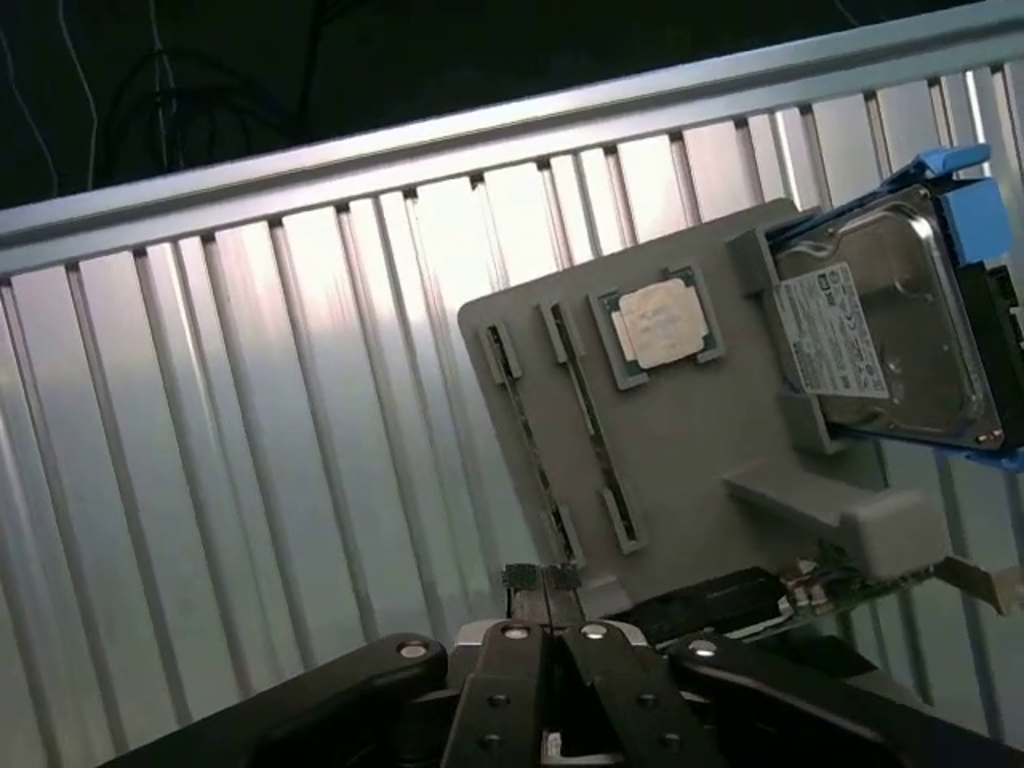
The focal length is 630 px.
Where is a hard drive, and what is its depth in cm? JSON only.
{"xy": [901, 332], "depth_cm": 24.7}
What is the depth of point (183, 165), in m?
1.197
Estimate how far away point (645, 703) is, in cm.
8.6
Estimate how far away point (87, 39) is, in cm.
122.2
